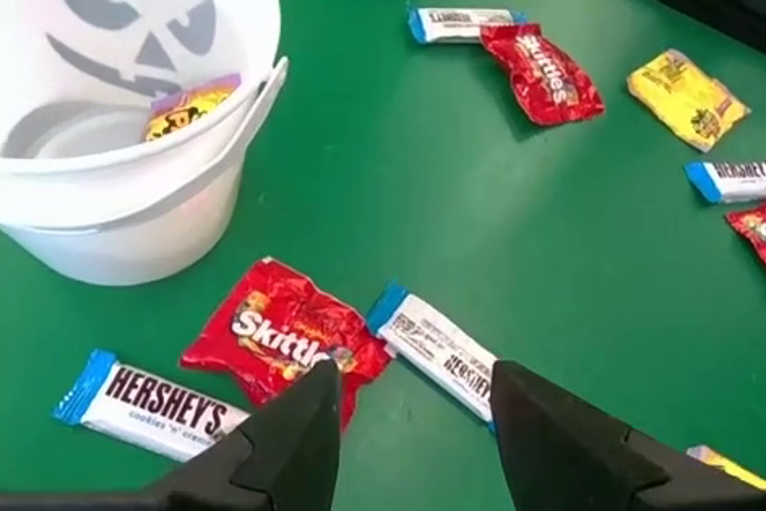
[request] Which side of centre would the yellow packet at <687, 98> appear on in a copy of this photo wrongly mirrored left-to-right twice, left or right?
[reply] Right
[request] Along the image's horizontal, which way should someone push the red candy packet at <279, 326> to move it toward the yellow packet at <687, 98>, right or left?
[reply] Right
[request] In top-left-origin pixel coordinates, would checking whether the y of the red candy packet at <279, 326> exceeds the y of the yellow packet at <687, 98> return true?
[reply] Yes
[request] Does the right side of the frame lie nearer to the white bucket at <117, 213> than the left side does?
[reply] No
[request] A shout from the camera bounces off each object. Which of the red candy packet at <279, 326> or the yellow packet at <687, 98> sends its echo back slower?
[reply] The yellow packet
